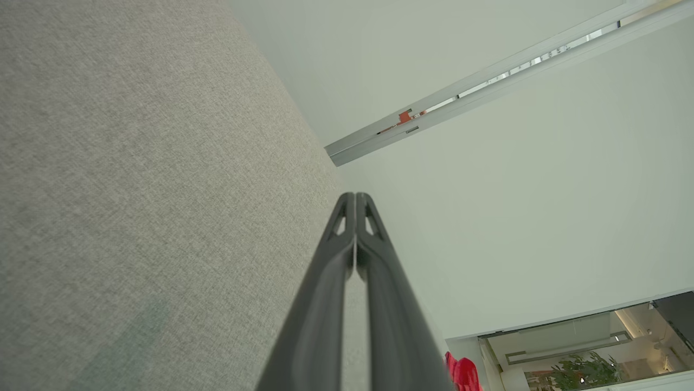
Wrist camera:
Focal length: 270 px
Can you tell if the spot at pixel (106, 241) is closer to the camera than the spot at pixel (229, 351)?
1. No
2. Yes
2. Yes
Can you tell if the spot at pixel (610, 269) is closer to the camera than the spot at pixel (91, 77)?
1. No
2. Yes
1. No
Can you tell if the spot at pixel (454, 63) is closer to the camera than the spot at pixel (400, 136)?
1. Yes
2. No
1. Yes
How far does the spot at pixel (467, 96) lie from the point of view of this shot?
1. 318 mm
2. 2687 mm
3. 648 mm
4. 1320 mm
3. 648 mm
